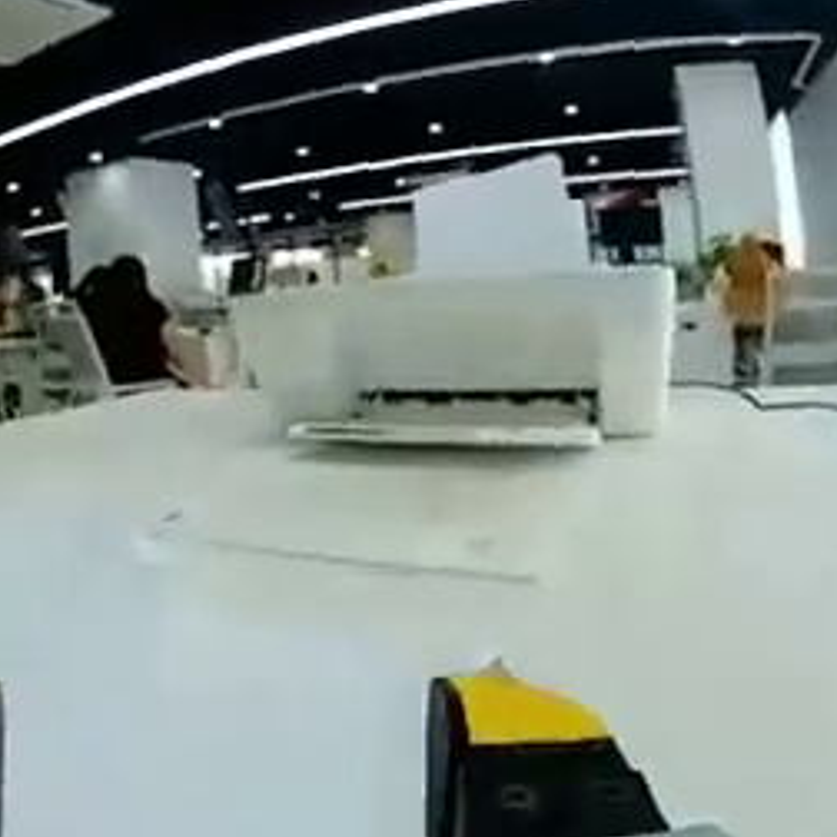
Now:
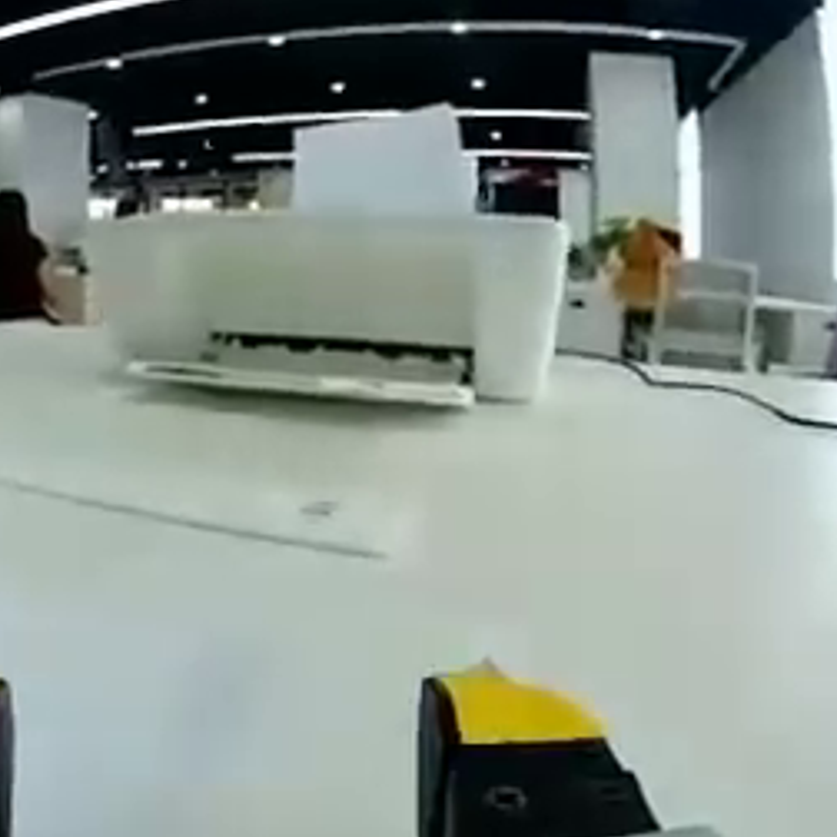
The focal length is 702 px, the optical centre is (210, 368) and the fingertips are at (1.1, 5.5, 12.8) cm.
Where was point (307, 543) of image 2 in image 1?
[461, 581]
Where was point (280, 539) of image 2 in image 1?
[436, 579]
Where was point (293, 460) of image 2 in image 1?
[442, 506]
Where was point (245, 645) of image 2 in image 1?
[397, 679]
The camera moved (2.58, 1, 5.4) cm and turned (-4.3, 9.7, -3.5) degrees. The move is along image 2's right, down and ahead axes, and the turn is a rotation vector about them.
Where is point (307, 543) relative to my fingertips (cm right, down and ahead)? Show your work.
In image 1: (461, 581)
Lens distortion: too large to triangulate
Estimated depth ≈ 27.3 cm
Right of the camera ≈ 3.9 cm
Down from the camera ≈ 7.0 cm
Offset = (right, down, depth) - fingertips = (3.9, 7.0, 27.3) - (1.1, 5.5, 12.8) = (2.8, 1.5, 14.5) cm
Between the fingers? no
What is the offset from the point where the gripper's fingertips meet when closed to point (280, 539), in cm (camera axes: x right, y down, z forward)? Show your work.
In image 1: (436, 579)
Lens distortion: too large to triangulate
Estimated depth ≈ 27.8 cm
Right of the camera = (x - centre x) * depth / focal length = (280 - 210) * 27.8 / 702 = 2.8 cm
Down from the camera = (y - centre y) * depth / focal length = (539 - 368) * 27.8 / 702 = 6.8 cm
Offset = (right, down, depth) - fingertips = (2.8, 6.8, 27.8) - (1.1, 5.5, 12.8) = (1.7, 1.3, 15.0) cm
Between the fingers? no
